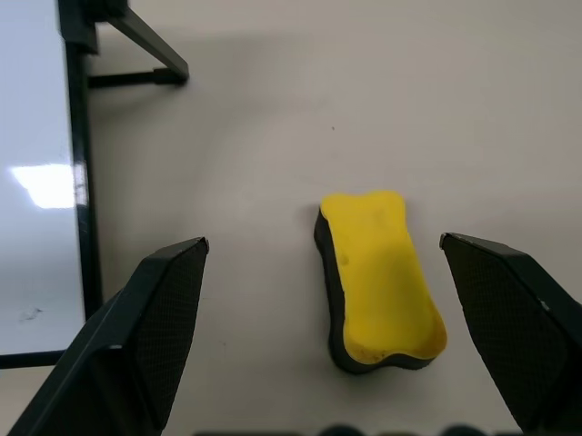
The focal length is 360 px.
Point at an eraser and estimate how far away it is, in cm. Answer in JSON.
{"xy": [380, 277], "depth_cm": 13.0}
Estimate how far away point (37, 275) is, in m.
0.113
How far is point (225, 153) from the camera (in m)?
0.174
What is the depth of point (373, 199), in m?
0.148
